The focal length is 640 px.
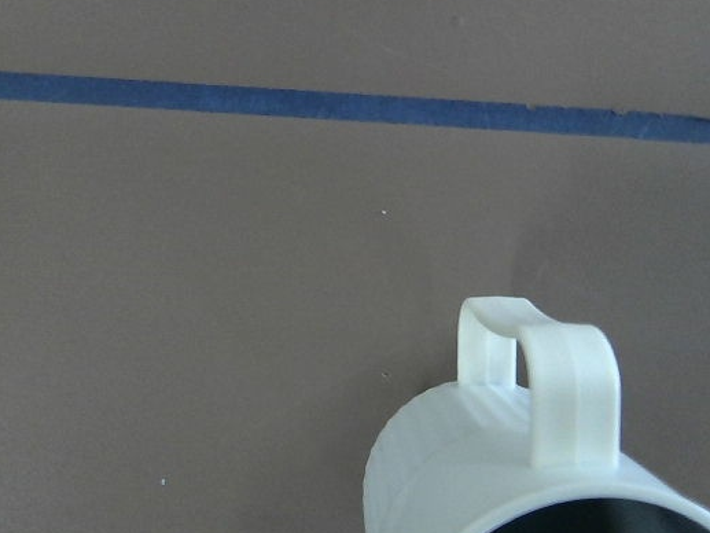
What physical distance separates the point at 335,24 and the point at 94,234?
11.6 cm

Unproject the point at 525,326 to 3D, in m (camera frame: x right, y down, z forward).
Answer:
(0.039, 0.014, 0.148)

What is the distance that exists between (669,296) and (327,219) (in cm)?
12.9

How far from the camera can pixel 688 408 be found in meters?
0.240

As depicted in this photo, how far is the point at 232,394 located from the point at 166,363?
27 millimetres

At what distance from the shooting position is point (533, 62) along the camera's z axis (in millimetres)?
232

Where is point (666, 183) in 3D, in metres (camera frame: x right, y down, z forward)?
(0.113, -0.030, 0.236)

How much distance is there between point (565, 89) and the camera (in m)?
0.233

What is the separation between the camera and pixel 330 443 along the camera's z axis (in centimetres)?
23.7

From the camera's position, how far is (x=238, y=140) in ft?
0.757

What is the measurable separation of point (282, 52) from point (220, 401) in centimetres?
12.9

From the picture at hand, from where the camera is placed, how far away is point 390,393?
23.7cm

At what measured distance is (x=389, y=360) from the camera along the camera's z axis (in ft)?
0.775

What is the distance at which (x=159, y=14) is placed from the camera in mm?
227

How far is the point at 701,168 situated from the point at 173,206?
0.193m

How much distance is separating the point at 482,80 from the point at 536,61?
0.067 feet

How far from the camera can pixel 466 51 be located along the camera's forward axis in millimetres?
231

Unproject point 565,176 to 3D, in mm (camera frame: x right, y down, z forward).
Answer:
(76, -33, 235)
